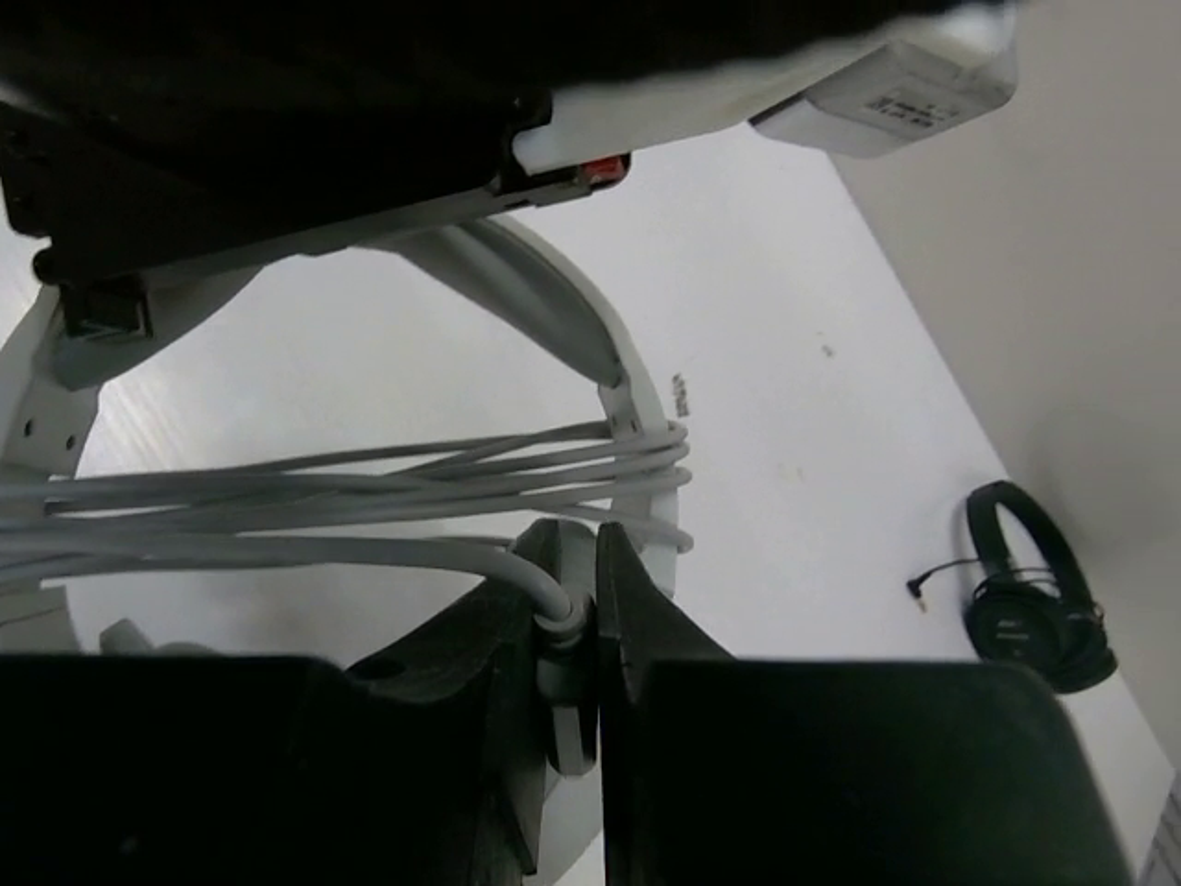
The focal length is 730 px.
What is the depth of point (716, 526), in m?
0.486
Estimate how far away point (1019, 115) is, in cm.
55.3
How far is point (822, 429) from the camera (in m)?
0.566
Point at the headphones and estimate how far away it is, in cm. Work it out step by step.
Pixel: (1023, 622)
Edges: (974, 549), (1113, 671)
Apparent size = √((1113 − 974)² + (671 − 549)²) = 185 px
True size ≈ 13.8 cm
Depth = focal length × true size / apparent size = 730 × 13.8 / 185 = 54.5 cm
